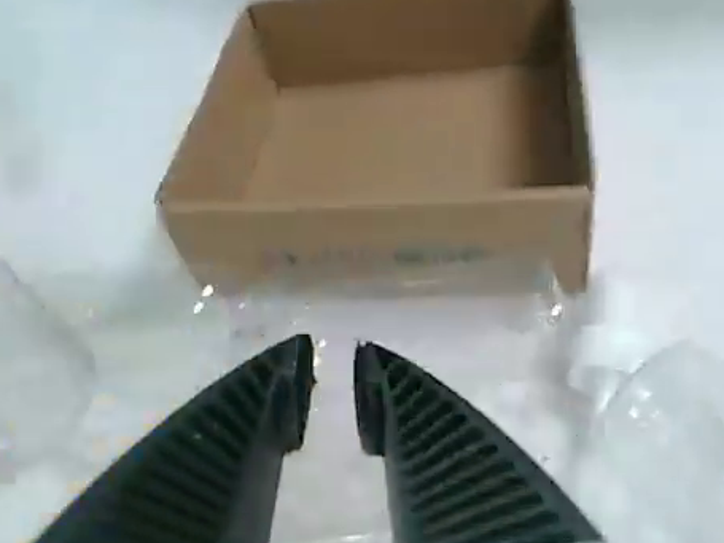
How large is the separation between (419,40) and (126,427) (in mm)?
249

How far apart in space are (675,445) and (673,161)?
15.3cm

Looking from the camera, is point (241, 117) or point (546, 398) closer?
point (546, 398)

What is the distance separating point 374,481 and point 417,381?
136mm

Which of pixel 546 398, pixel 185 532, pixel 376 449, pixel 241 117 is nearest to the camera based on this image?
pixel 185 532

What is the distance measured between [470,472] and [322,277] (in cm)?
21.6

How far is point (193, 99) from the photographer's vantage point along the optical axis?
45.6 cm

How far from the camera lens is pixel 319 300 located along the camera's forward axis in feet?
1.022

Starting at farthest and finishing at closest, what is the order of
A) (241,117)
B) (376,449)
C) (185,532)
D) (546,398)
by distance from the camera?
(241,117) → (546,398) → (376,449) → (185,532)

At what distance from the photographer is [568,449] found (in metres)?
0.248

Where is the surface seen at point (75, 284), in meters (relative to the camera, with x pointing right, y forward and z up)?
(-0.139, 0.349, -0.006)

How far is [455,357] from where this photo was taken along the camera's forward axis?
28.2 cm

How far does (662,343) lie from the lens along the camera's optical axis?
0.271 meters

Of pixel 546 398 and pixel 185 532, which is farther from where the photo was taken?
pixel 546 398

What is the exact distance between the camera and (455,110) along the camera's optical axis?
387 mm

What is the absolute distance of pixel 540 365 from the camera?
0.273 m

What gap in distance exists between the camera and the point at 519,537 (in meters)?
0.084

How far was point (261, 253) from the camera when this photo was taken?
0.988 feet

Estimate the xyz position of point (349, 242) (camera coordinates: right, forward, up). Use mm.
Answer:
(-5, 288, 12)

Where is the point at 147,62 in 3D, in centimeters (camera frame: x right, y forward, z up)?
(-15.0, 49.8, 14.5)

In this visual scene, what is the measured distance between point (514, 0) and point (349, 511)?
26.5 centimetres

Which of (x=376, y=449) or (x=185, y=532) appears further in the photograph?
(x=376, y=449)

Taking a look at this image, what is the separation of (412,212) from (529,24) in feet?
0.549
